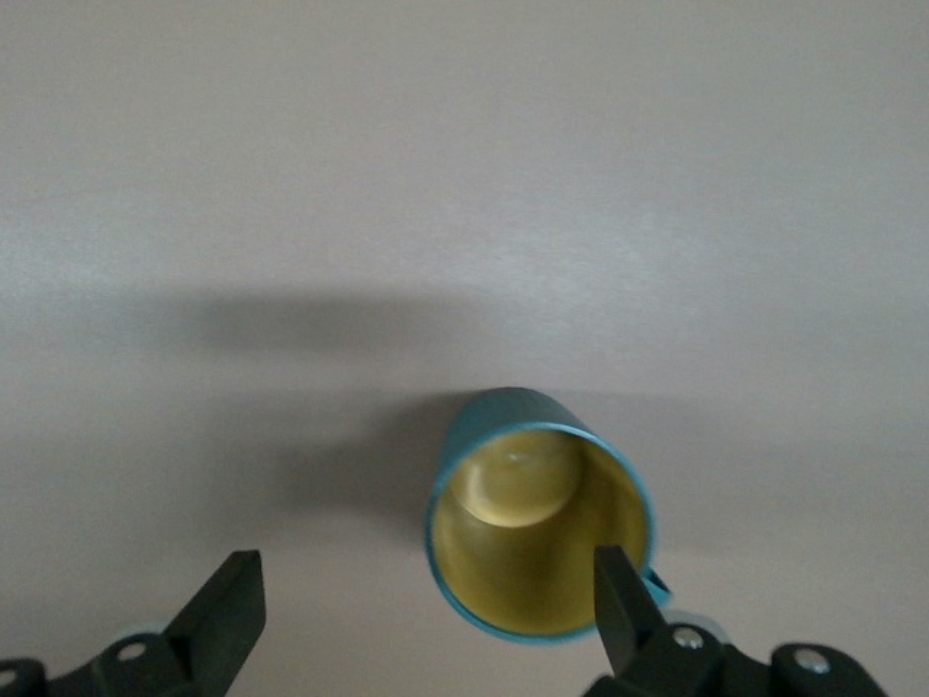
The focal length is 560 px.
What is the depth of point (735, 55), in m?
0.27
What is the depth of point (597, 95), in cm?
27.1
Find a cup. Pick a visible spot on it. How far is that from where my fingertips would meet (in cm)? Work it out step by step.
Where the fingertips would meet: pixel (431, 555), depth ≈ 16.4 cm
Cup: pixel (533, 490), depth ≈ 28.9 cm
Forward = object depth − fingertip depth = 28.9 − 16.4 = 12.5 cm
Right of the fingertips ≈ 4.4 cm
Down from the fingertips ≈ 1.2 cm
Distance = √(forward² + right² + down²) = √(12.5² + 4.4² + 1.2²) = 13.3 cm
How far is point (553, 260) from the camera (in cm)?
27.9
